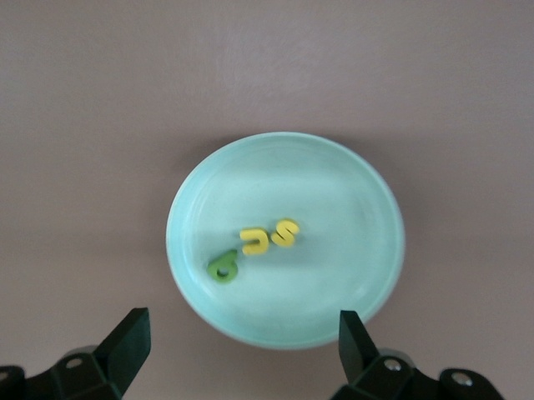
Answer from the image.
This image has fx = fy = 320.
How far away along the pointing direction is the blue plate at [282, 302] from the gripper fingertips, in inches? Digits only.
5.5
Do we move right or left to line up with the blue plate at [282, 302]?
right
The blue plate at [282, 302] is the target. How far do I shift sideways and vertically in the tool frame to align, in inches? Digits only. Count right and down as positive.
[1.0, 2.1]
